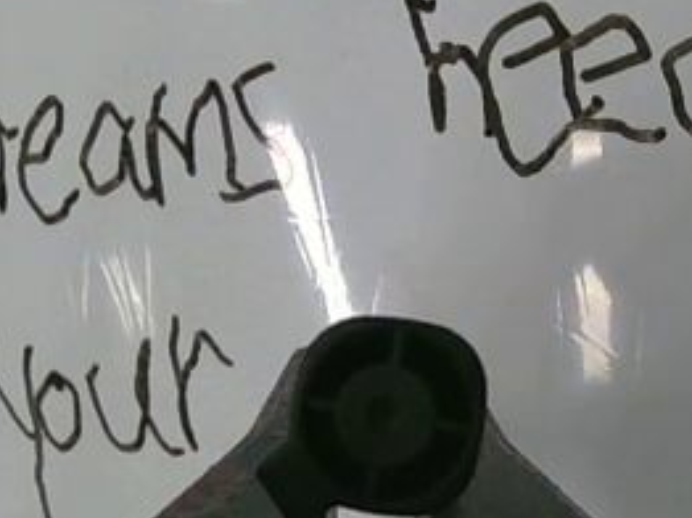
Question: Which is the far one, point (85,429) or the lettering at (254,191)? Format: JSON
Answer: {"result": "point (85,429)"}

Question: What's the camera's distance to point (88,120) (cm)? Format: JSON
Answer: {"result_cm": 23.8}

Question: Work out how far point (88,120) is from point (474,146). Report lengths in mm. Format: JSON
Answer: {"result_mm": 93}

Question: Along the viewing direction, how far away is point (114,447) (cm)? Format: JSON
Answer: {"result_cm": 25.9}

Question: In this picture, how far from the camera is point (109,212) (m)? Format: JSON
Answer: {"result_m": 0.241}

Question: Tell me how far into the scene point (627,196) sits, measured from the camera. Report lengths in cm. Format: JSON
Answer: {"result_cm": 18.5}

